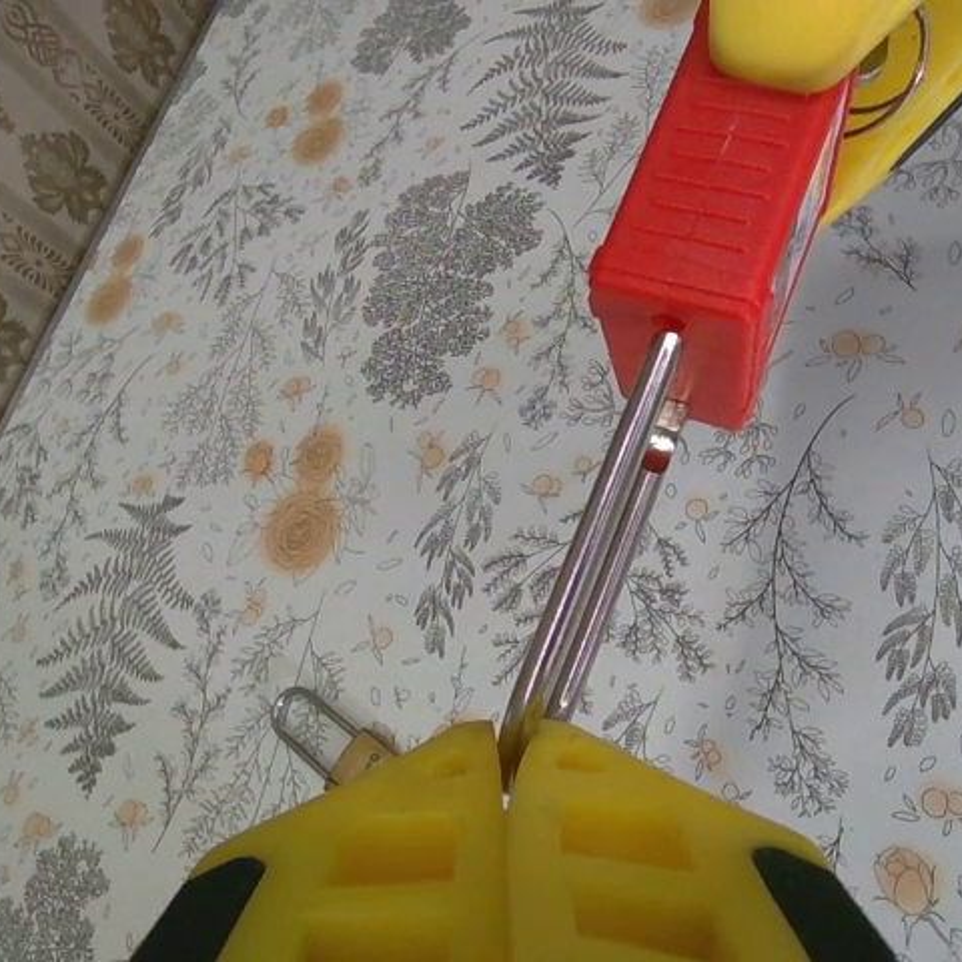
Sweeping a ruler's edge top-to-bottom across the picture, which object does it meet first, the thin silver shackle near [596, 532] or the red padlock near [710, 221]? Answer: the red padlock
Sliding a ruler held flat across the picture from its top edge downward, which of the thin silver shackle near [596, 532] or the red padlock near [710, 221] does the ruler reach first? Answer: the red padlock
